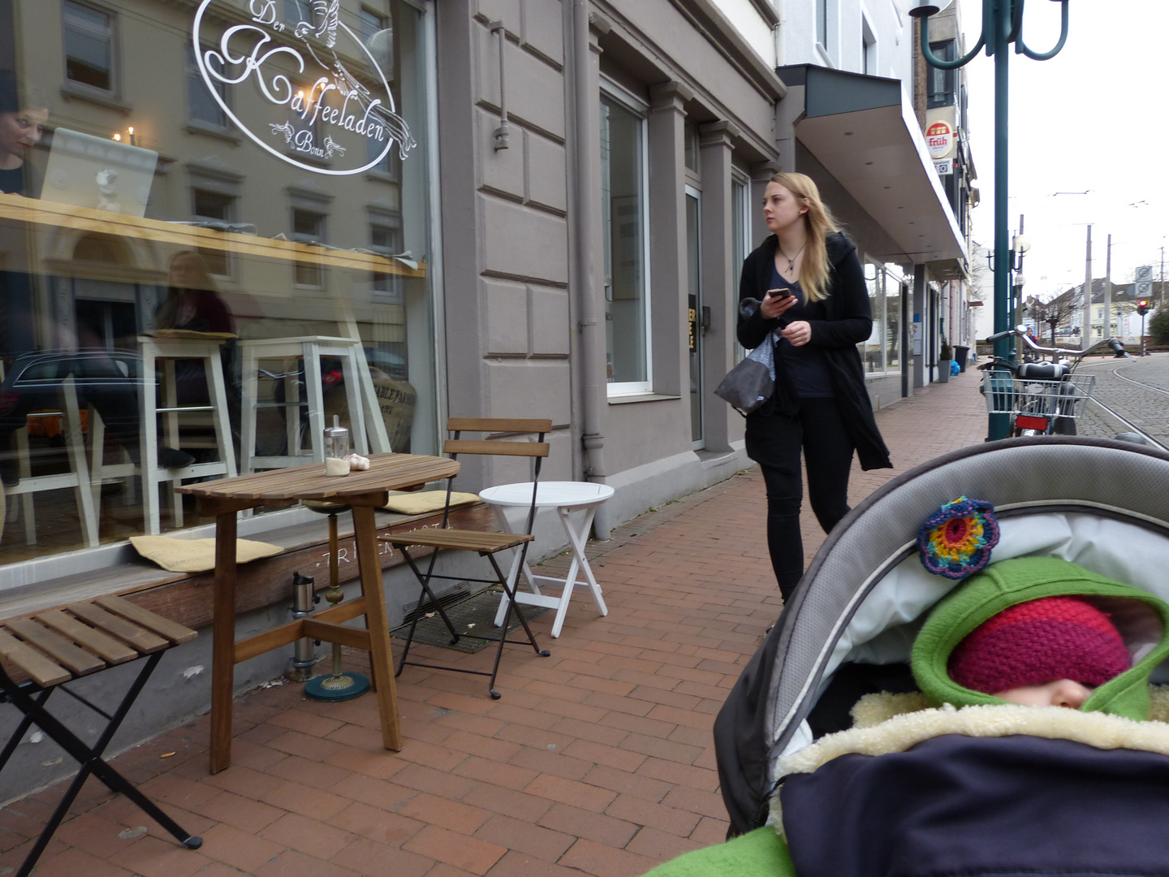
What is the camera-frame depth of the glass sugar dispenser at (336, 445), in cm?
315.0
